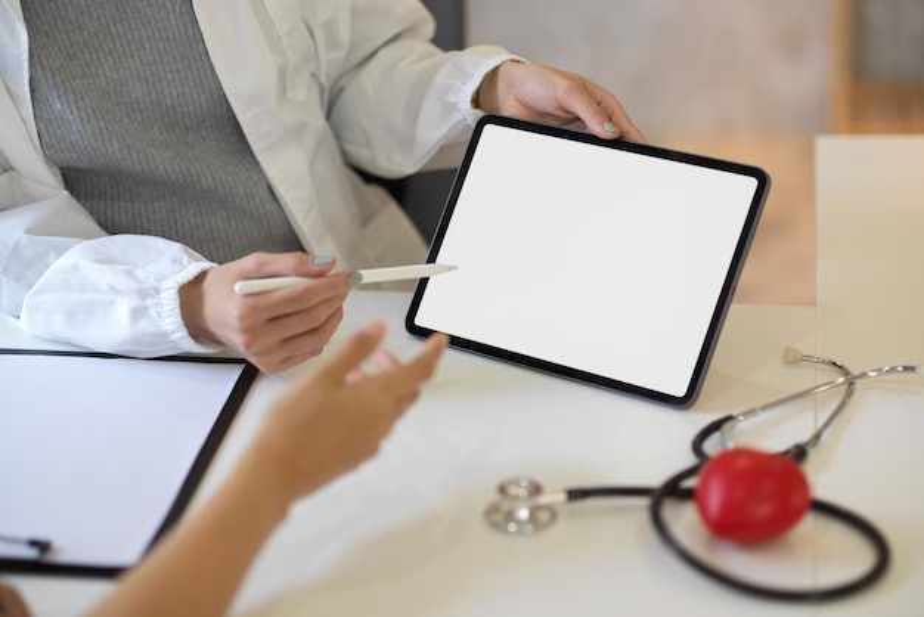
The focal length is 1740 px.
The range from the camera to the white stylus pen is 1.3 m.
